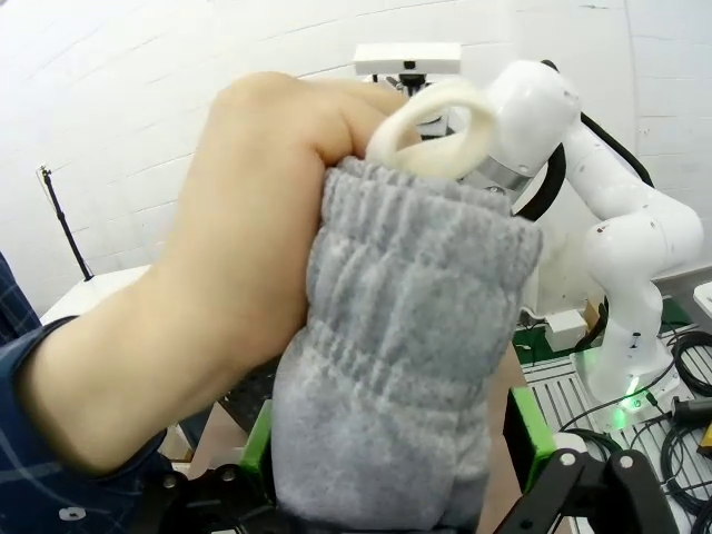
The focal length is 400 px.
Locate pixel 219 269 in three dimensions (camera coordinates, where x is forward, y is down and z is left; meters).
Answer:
(0.113, -0.001, 0.039)

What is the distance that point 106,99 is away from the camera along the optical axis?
1526 mm

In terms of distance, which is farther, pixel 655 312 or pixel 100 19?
pixel 100 19

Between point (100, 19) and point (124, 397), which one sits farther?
point (100, 19)

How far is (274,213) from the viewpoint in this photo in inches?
4.45

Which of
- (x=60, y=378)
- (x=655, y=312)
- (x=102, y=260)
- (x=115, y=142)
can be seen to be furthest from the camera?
(x=102, y=260)

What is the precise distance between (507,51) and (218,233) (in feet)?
5.455

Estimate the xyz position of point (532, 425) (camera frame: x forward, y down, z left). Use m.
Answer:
(0.111, 0.048, -0.056)

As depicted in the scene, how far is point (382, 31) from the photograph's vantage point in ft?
4.528

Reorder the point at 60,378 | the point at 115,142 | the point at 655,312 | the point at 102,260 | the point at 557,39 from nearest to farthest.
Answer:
the point at 60,378
the point at 655,312
the point at 557,39
the point at 115,142
the point at 102,260

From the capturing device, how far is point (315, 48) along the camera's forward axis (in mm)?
1425

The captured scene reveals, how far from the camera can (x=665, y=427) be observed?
0.581 meters

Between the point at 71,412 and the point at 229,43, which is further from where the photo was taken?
the point at 229,43

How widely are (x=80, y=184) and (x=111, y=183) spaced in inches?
8.84

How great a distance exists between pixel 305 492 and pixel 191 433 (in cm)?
127.5

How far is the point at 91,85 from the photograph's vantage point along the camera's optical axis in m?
1.487

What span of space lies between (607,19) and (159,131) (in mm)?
2043

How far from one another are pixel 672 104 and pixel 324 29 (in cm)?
161.6

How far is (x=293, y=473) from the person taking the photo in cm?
10.5

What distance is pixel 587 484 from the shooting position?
8.5 cm

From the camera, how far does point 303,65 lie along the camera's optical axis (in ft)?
4.790

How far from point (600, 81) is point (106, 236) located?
2517 millimetres

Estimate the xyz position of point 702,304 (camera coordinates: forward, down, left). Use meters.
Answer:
(0.751, 0.082, -0.894)
